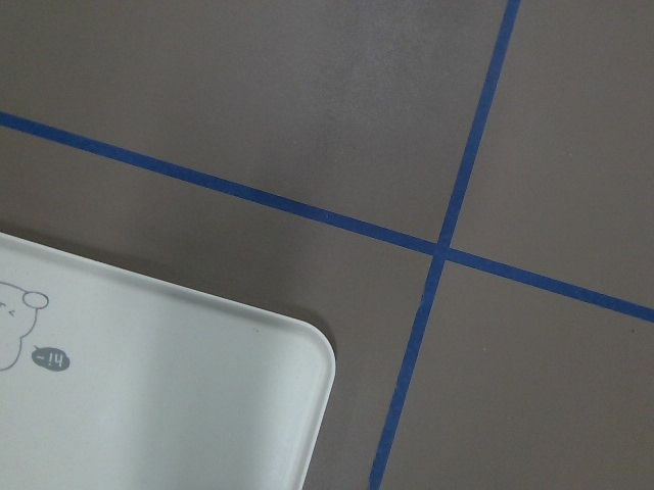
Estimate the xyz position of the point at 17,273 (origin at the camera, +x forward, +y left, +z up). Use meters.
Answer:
(0.350, 0.230, -0.022)

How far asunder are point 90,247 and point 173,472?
17.9 centimetres

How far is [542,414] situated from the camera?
36.4cm

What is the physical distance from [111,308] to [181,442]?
0.112 m

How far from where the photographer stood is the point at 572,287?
1.211 feet

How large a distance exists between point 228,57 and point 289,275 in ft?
0.575

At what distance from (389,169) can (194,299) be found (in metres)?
0.179

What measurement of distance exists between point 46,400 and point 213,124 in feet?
0.790

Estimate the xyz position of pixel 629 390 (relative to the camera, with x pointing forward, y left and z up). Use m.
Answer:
(0.368, -0.237, -0.116)

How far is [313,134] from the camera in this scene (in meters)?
0.366

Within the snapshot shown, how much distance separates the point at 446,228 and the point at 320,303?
4.48 inches

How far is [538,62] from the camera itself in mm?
376

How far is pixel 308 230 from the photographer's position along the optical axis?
0.363 metres

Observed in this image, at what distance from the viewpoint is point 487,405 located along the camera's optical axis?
1.191ft

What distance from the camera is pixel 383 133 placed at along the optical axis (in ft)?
1.208

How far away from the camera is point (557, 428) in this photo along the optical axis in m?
0.365

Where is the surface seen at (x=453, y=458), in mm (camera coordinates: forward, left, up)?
(360, -96, -165)

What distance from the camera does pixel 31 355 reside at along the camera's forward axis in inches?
13.70
